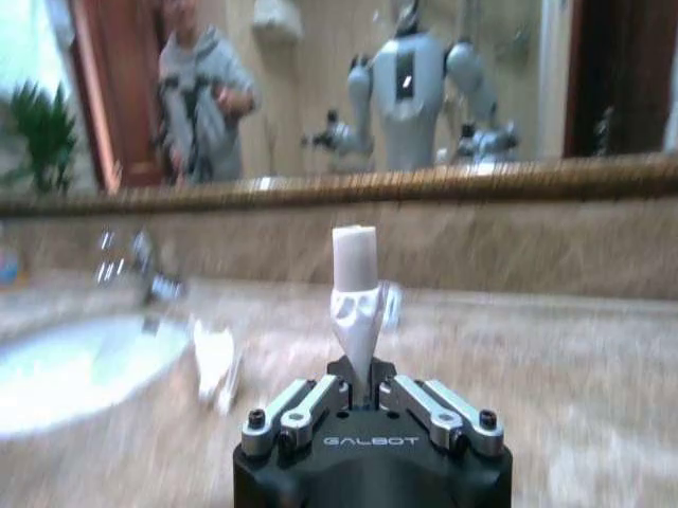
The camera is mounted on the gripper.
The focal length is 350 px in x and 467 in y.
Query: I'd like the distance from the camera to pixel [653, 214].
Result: I'd say 20.8 inches.
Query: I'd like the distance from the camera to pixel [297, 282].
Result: I'd say 30.0 inches.
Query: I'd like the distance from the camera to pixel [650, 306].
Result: I'd say 21.4 inches.
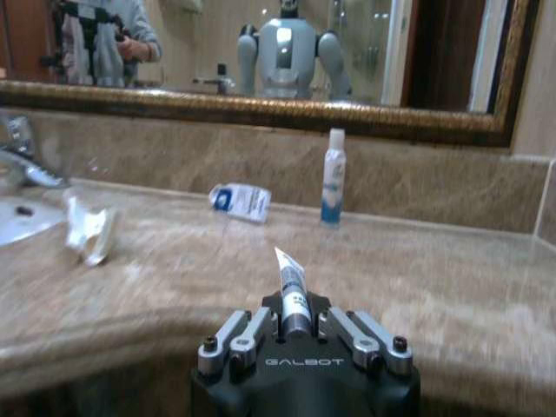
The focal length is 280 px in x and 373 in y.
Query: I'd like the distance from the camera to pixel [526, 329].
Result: I'd say 12.3 inches.
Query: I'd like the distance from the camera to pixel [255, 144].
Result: I'd say 25.6 inches.
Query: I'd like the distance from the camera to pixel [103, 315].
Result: I'd say 11.3 inches.
